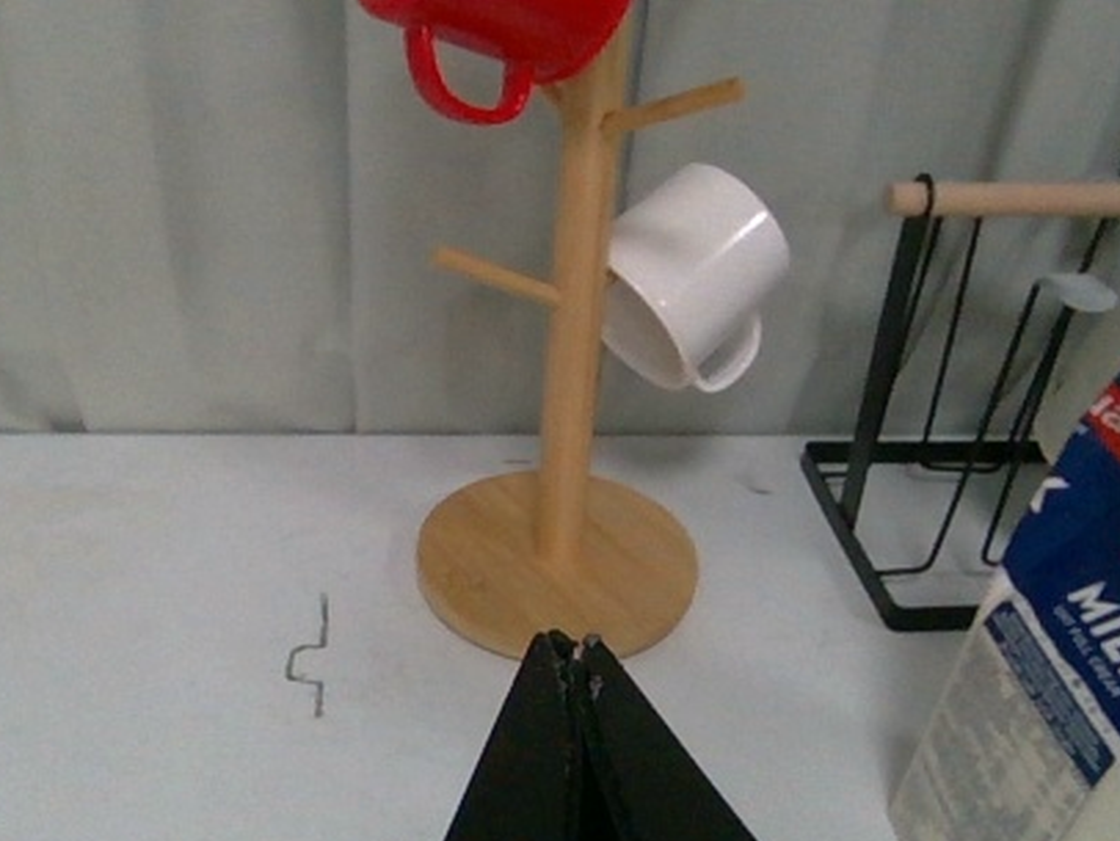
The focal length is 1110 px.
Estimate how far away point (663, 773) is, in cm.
7.9
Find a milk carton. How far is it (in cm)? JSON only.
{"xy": [1118, 767], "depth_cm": 27.3}
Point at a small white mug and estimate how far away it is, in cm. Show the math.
Location: (702, 255)
Endpoints: (652, 380), (726, 175)
Size in pixels = sqrt((726 - 652)^2 + (380 - 175)^2) = 218 px
Physical size: about 8.7 cm
Depth = focal length * physical size / size in pixels = 1110 * 8.7 / 218 = 44.3 cm
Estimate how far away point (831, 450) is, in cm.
57.3
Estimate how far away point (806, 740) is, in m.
0.416
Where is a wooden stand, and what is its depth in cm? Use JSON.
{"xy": [553, 547], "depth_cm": 47.4}
